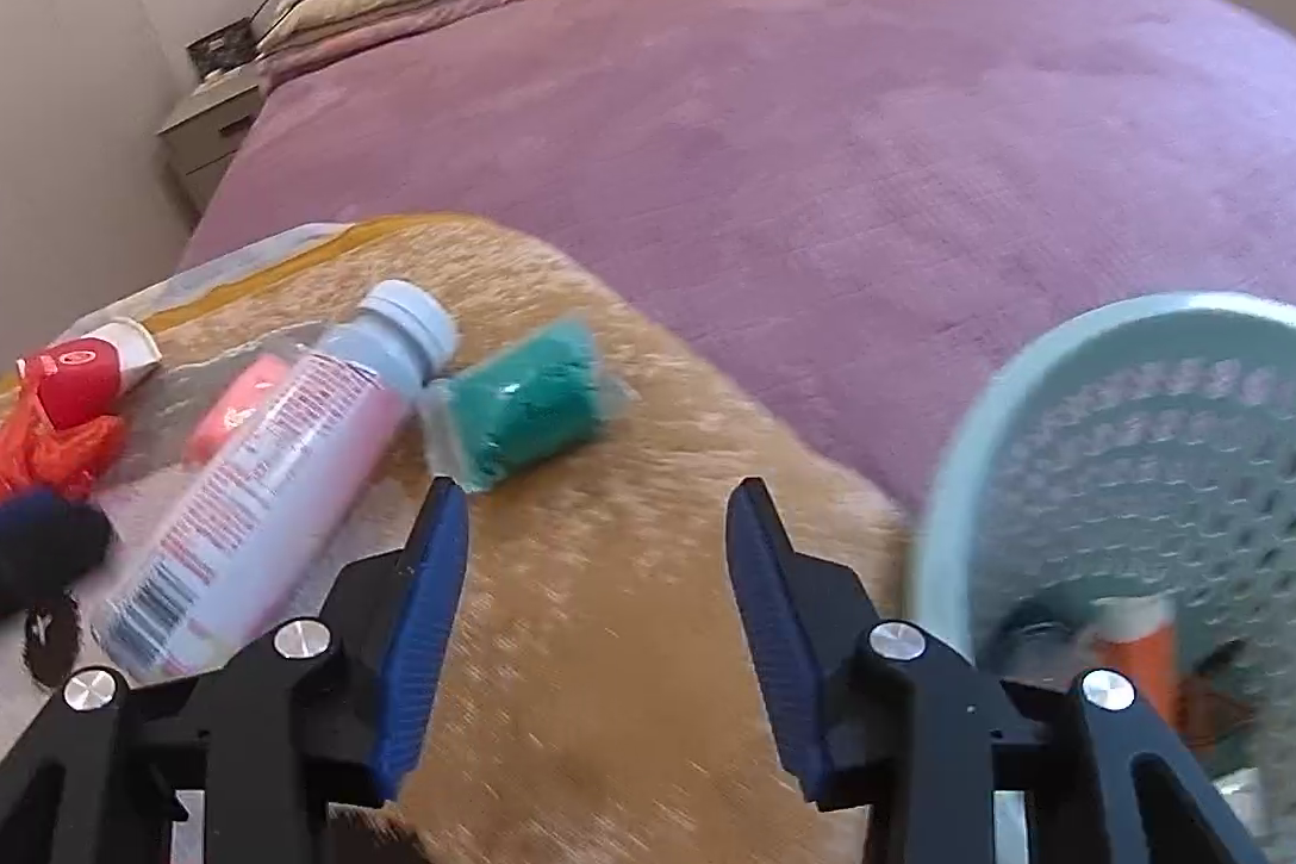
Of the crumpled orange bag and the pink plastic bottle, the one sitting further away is the crumpled orange bag.
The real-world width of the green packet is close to 3.8 centimetres.
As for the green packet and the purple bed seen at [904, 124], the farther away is the purple bed.
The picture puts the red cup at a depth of 29.2 centimetres.
